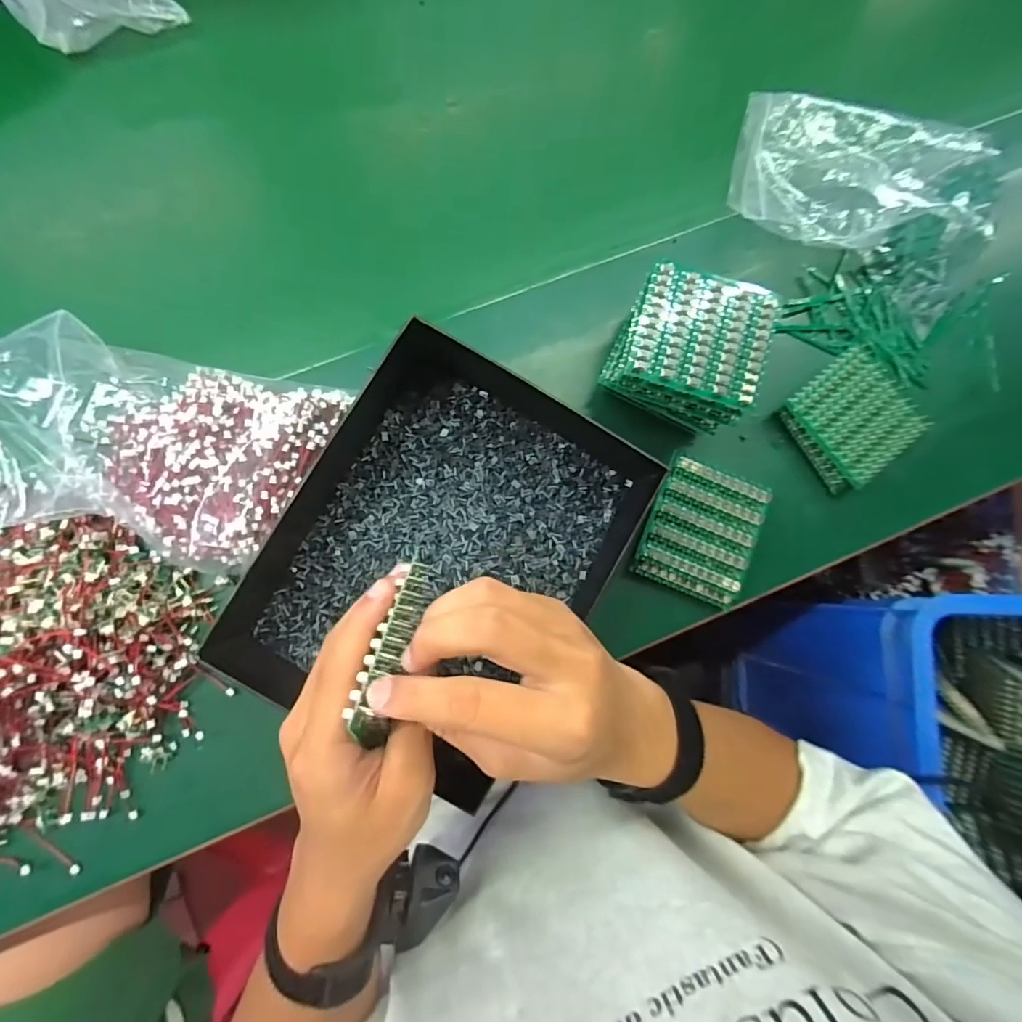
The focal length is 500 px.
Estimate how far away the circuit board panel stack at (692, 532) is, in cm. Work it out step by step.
Edge pixels: (729, 475), (681, 593)
True span ≈ 9.7 cm
Span in pixels = √((729 − 681)² + (593 − 475)²) = 127 px
Depth = focal length × true span ÷ span in pixels = 500 × 9.7 ÷ 127 = 38.2 cm
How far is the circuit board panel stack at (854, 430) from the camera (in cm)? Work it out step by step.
Edge pixels: (805, 458), (898, 381)
True span ≈ 9.4 cm
Span in pixels = √((898 − 805)² + (458 − 381)²) = 121 px
Depth = focal length × true span ÷ span in pixels = 500 × 9.4 ÷ 121 = 38.8 cm
